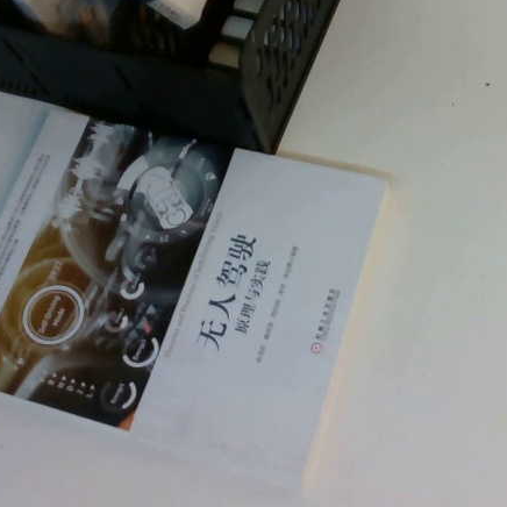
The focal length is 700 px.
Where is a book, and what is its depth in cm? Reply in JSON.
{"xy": [163, 280], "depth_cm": 44.4}
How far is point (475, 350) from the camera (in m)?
0.411
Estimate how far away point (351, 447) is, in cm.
39.8
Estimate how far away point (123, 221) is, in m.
0.463
